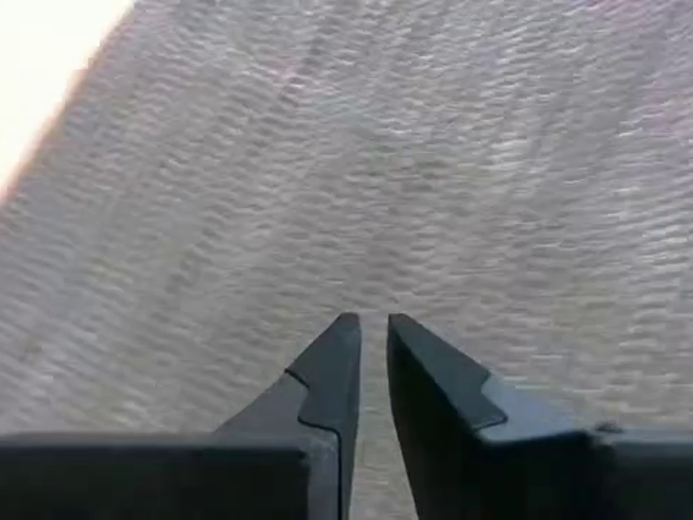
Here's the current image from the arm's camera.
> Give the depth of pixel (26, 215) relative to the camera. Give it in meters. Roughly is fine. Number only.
0.21
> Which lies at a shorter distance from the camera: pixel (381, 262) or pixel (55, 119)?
pixel (381, 262)
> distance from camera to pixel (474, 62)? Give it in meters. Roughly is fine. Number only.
0.19
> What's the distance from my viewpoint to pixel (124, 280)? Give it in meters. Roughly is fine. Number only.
0.19
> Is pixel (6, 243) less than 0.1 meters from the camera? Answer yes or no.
no
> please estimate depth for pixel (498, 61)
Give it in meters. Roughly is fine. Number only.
0.19
